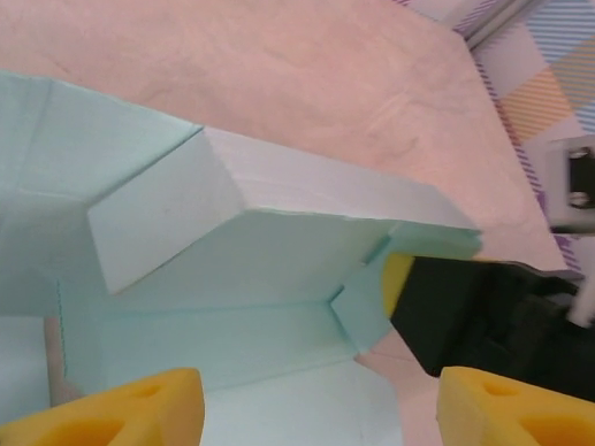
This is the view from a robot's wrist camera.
Q: closer to camera: the spot at (x=326, y=343) or the spot at (x=403, y=51)?
A: The spot at (x=326, y=343) is closest.
Q: Of the two, the spot at (x=213, y=178) and the spot at (x=98, y=282), which one is farther back?
A: The spot at (x=98, y=282) is farther.
Q: How far off is the spot at (x=531, y=164) from whoever took this picture?
A: It's 702 mm away.
Q: Please tell me the depth of the spot at (x=449, y=407) as seen from the camera.
A: 86 mm from the camera.
Q: What's the camera's distance to the spot at (x=592, y=92)?
A: Approximately 634 mm.
Q: What is the distance between the spot at (x=592, y=92) and the spot at (x=326, y=343), measured point to point?
A: Best guess: 608 mm.
